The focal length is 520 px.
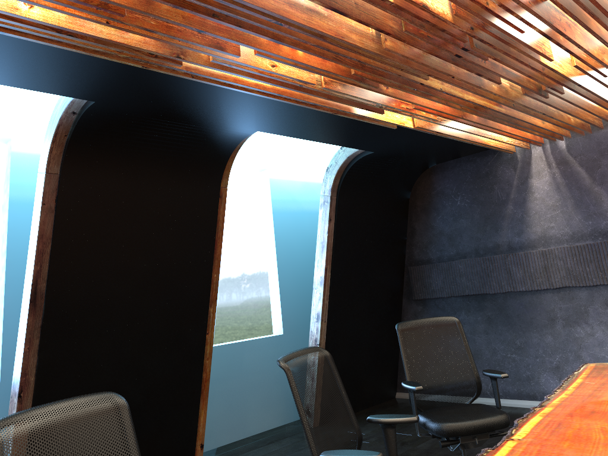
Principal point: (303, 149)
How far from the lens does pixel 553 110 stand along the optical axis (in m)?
5.08

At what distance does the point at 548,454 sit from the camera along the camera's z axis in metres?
2.04

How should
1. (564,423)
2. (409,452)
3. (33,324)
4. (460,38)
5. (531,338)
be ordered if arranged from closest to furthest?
(564,423) → (460,38) → (33,324) → (409,452) → (531,338)

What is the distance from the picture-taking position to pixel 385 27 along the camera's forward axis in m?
2.97

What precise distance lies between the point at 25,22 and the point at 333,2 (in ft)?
4.95

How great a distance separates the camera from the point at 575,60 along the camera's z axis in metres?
3.79

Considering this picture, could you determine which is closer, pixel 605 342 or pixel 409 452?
pixel 409 452

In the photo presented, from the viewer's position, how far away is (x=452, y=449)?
372 cm

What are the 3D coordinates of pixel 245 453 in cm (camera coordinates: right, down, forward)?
(-60, 314, 539)

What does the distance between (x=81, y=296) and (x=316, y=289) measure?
2.93m

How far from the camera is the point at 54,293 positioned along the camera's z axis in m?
4.11

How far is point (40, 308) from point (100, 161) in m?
1.23

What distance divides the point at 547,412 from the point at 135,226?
3.40 metres

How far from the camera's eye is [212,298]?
16.9 ft

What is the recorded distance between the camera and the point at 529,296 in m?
6.15

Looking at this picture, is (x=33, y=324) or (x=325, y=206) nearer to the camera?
(x=33, y=324)

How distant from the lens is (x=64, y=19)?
8.51 ft

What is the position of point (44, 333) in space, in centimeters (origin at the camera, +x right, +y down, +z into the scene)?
(-202, 143, 406)

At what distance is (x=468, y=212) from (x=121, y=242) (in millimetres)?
4401

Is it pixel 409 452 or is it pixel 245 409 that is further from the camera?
pixel 245 409

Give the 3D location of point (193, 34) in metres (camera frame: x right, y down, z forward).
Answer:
(-0.61, -0.63, 2.87)

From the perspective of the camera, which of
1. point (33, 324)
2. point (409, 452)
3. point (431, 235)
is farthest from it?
point (431, 235)

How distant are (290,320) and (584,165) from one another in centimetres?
409
